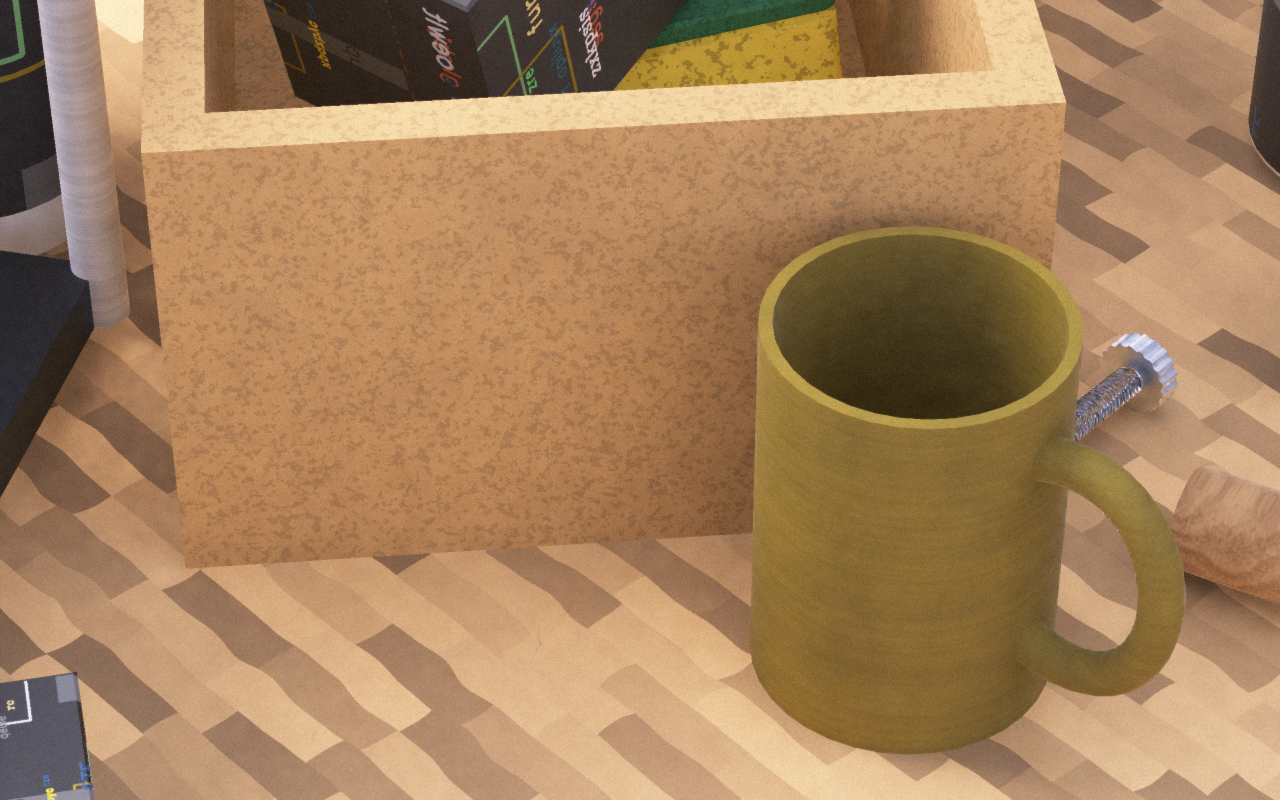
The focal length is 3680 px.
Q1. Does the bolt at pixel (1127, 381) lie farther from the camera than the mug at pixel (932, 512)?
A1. yes

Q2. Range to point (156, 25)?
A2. 0.822 meters

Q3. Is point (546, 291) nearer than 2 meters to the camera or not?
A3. yes

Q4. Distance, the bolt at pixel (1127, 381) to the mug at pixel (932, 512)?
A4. 0.141 meters

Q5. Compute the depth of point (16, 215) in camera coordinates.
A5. 0.943 meters

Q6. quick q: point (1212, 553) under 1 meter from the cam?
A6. yes

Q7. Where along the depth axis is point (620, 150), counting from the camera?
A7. 0.796 meters

